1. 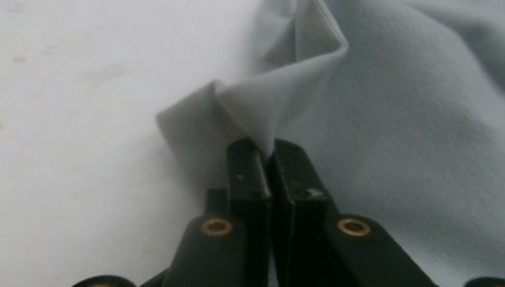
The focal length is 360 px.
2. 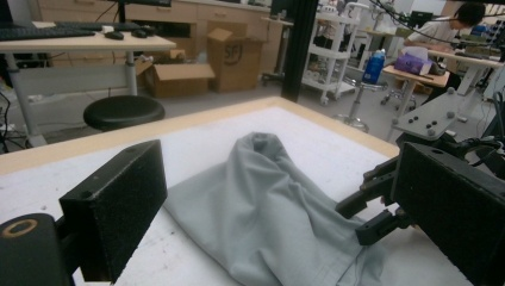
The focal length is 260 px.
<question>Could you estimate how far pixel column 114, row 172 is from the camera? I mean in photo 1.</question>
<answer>Its depth is about 4.6 inches.</answer>
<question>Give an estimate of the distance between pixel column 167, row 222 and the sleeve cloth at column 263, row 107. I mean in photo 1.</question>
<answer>Somewhere around 1.8 inches.</answer>
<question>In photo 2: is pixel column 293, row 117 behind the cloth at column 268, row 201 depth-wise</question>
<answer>yep</answer>
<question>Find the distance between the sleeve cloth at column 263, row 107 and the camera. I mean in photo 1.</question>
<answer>It's about 3.8 inches away.</answer>
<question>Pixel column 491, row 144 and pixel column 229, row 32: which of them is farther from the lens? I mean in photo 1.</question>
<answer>Looks like pixel column 229, row 32.</answer>
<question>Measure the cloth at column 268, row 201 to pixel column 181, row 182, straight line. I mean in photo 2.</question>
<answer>Looks like 5.0 inches.</answer>
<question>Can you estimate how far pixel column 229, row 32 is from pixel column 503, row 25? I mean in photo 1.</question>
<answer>4.2 inches or so.</answer>
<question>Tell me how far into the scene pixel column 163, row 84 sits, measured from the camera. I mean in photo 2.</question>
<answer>I'd say 89.5 inches.</answer>
